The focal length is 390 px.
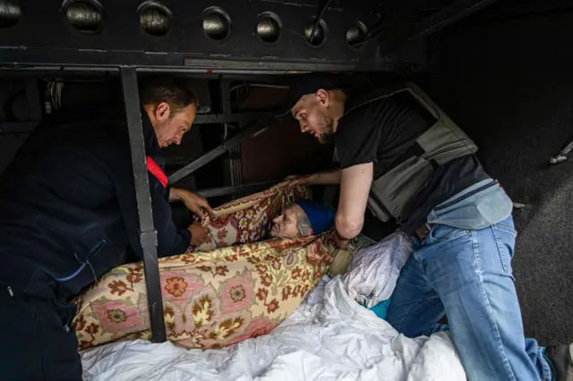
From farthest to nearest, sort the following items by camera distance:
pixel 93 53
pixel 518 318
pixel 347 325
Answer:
pixel 347 325 → pixel 518 318 → pixel 93 53

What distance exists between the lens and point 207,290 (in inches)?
66.1

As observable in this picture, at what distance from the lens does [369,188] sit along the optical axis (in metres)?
1.62

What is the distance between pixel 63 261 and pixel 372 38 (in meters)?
1.40

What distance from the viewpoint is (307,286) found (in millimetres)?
2010

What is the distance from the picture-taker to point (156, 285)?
4.86ft

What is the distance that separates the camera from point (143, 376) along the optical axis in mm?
1391

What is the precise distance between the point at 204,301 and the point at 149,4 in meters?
1.16

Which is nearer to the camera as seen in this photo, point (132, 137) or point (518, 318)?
point (132, 137)

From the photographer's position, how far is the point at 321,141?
6.24 ft

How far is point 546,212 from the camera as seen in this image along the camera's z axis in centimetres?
176

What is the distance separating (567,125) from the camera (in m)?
1.63

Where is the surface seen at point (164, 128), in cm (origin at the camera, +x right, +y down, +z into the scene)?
(-52, -27, 165)

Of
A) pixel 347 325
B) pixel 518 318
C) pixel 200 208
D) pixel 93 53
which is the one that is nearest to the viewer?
pixel 93 53

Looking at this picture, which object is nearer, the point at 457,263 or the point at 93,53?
the point at 93,53

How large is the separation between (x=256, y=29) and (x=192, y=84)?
43.9 inches

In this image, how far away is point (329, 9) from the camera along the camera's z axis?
4.65 ft

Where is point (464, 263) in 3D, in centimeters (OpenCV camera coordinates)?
(70, 29, 151)

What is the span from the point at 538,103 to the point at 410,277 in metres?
0.98

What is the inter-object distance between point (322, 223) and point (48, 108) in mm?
1619

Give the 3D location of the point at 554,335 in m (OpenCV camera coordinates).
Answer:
(1.24, 0.68, 1.79)

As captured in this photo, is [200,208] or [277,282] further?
[200,208]

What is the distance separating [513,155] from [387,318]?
1.01 m
